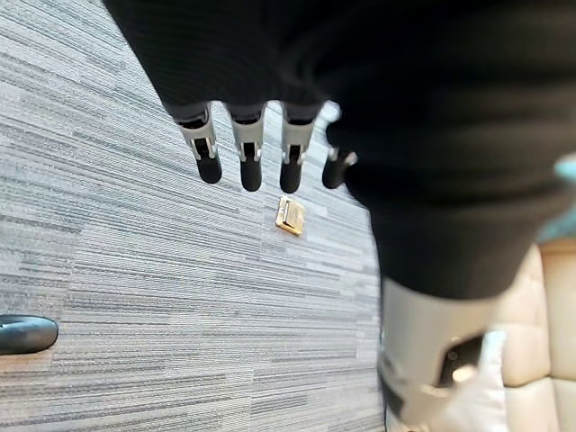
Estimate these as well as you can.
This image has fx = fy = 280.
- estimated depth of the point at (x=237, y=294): 74cm
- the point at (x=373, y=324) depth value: 110cm
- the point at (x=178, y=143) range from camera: 67cm
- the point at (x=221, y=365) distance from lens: 69cm
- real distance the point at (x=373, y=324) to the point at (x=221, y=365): 64cm
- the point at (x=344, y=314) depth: 99cm
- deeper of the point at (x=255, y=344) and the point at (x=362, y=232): The point at (x=362, y=232)
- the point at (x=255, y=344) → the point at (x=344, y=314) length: 37cm
